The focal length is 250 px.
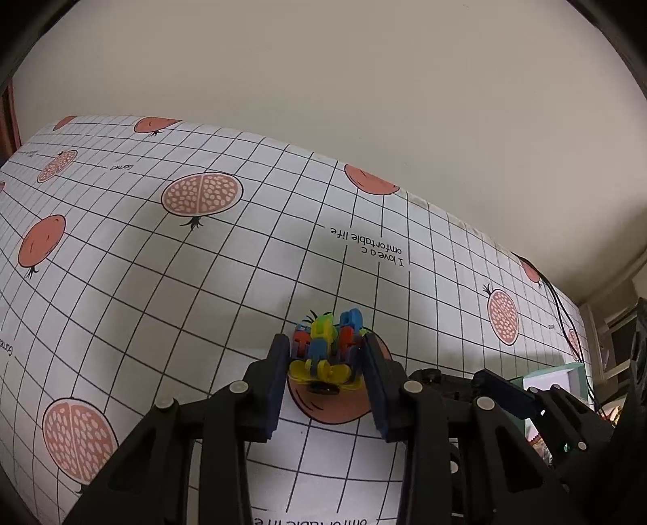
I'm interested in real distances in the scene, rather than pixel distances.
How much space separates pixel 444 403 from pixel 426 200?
0.253 metres

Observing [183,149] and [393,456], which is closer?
[393,456]

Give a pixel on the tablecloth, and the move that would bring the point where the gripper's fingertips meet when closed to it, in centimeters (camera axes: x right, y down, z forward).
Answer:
(162, 283), offset (-10.3, -3.2, 0.6)

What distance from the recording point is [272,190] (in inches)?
8.06

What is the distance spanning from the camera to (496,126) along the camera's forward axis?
0.652ft

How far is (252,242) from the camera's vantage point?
172mm

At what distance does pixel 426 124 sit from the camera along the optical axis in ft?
0.735

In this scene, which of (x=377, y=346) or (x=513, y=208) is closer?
(x=377, y=346)

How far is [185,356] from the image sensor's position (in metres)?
0.120

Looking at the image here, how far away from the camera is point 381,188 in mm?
251

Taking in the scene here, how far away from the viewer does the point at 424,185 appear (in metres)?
0.270

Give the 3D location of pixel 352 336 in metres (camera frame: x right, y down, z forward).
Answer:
(0.014, 0.027, 0.114)

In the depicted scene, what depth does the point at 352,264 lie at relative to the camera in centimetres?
18.6

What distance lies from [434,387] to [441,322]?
74 millimetres

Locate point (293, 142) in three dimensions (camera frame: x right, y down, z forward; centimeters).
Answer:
(-3.3, -15.6, 25.3)

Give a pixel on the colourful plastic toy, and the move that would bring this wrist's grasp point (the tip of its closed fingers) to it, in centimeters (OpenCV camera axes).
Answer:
(326, 347), offset (0.2, -0.3, -2.0)

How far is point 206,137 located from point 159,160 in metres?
0.062

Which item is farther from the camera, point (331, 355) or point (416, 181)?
point (416, 181)

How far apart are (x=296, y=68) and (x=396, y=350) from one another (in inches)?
11.58
